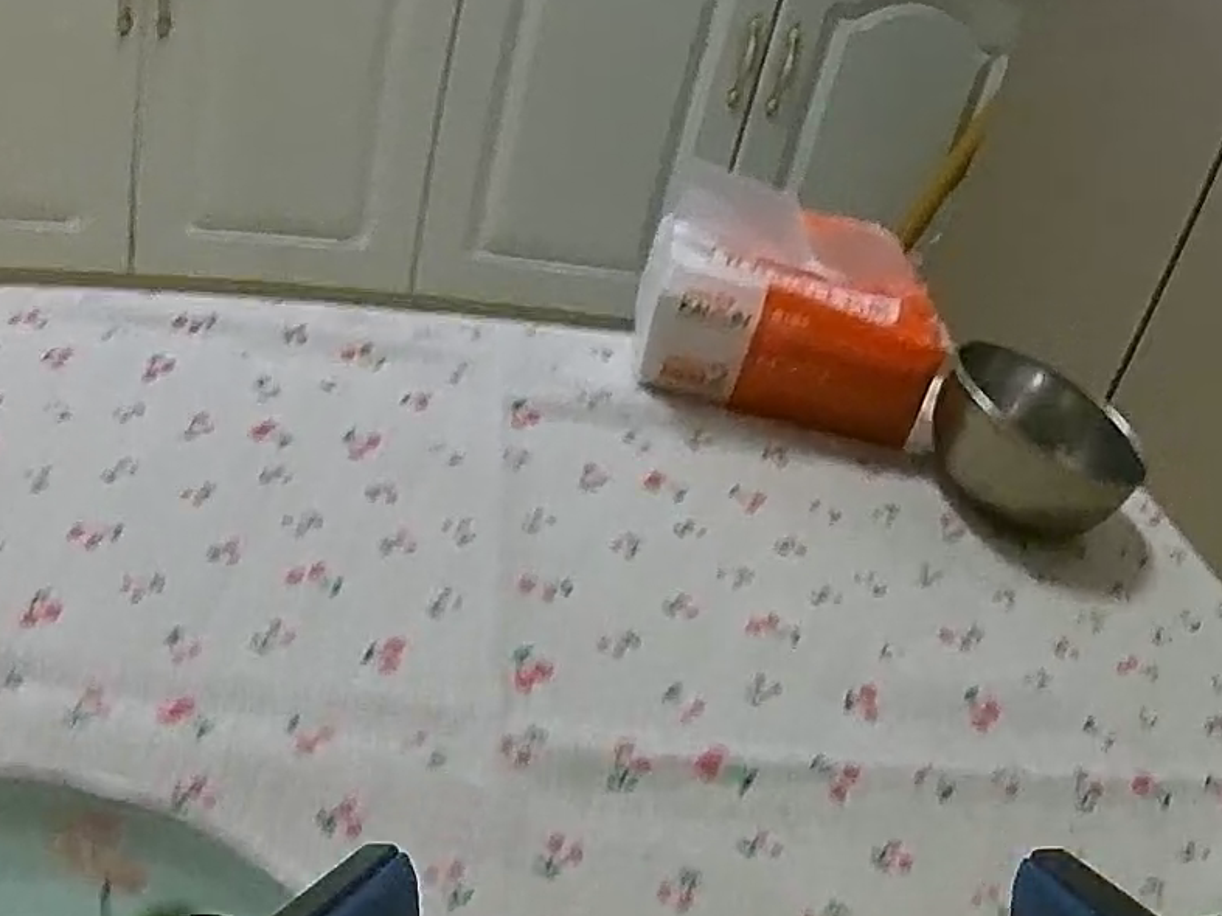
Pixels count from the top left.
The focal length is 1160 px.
Tell me the distance from the camera to the steel bowl at column 1030, row 447. Round it. Say it as you would aloud.
Forty centimetres

For a 4.6 centimetres opening, is the steel bowl at column 1030, row 447 narrow enough?
No

